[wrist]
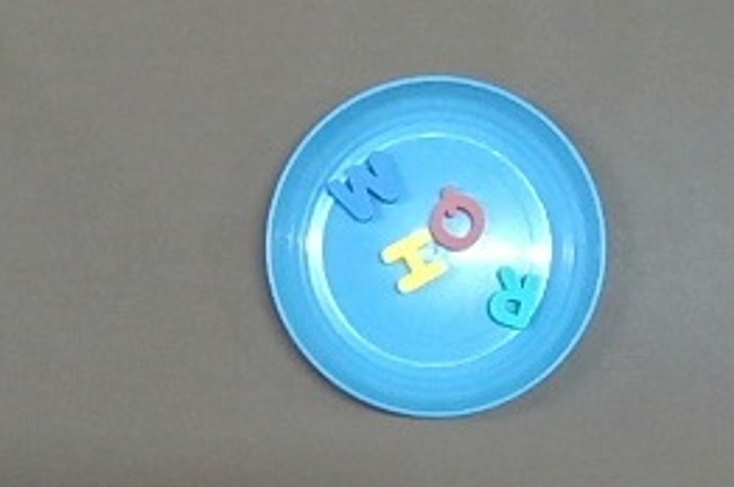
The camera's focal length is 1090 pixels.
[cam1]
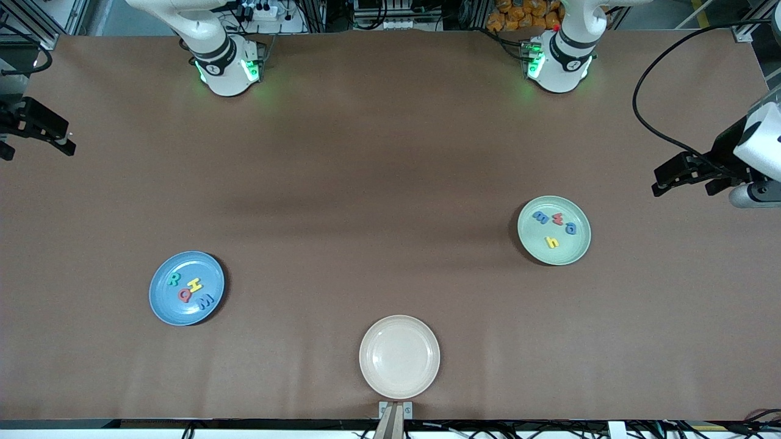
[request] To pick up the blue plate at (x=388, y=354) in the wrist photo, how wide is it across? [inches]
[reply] 7.9
